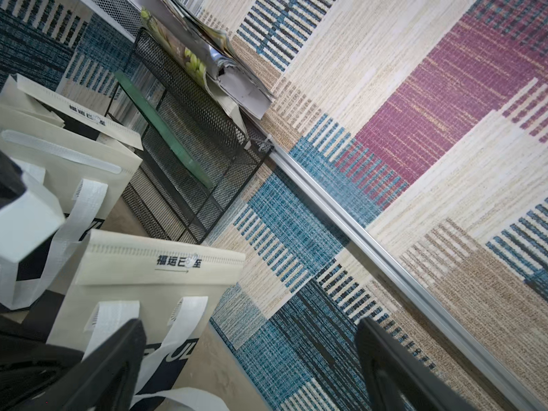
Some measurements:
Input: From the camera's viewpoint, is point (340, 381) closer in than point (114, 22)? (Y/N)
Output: N
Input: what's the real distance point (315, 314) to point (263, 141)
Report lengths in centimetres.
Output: My estimate is 36.2 centimetres.
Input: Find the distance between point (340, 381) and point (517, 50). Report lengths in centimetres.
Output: My estimate is 62.3 centimetres.
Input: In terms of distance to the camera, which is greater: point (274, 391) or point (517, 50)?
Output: The farther one is point (274, 391).
